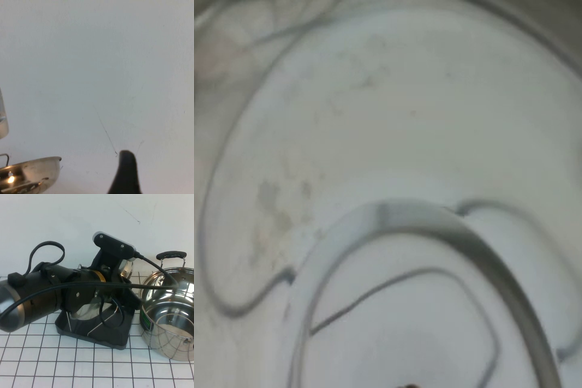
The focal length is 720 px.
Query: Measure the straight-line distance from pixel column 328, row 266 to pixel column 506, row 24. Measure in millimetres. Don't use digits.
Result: Eighty-nine millimetres
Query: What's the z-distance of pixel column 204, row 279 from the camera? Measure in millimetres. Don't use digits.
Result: Two hundred twenty-one millimetres
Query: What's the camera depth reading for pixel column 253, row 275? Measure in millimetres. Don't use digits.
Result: Two hundred fourteen millimetres
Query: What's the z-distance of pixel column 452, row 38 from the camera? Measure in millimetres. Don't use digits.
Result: One hundred sixty-two millimetres
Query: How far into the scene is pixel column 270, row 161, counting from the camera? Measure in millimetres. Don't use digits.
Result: Two hundred eight millimetres
